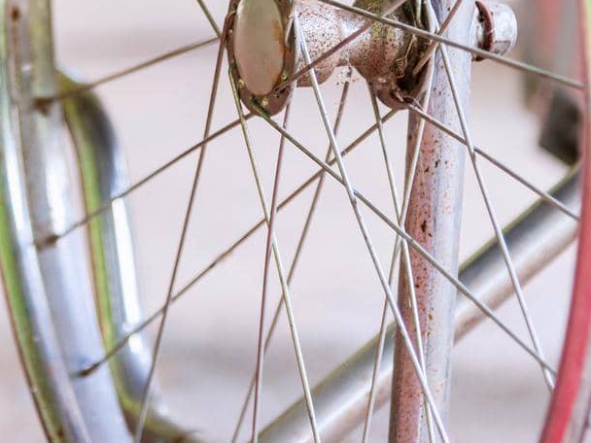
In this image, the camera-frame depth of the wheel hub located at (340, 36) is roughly 109 centimeters.
